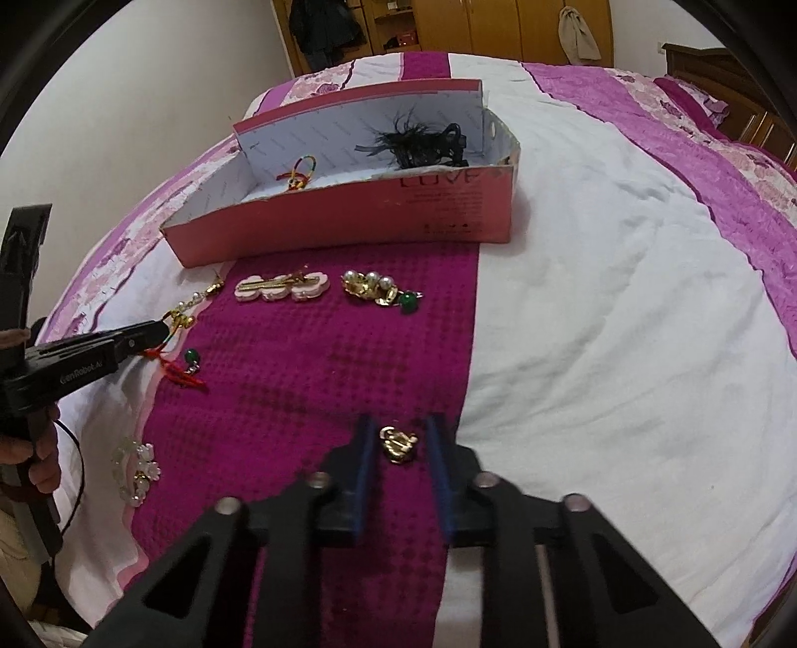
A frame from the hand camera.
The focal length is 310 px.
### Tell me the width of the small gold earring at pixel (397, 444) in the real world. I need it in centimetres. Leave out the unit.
1.2

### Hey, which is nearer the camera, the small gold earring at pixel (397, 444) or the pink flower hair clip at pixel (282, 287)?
small gold earring

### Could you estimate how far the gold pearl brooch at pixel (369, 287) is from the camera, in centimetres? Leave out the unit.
15.2

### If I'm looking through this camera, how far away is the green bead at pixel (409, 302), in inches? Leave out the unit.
5.7

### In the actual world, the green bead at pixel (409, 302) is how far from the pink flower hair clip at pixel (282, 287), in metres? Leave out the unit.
0.073

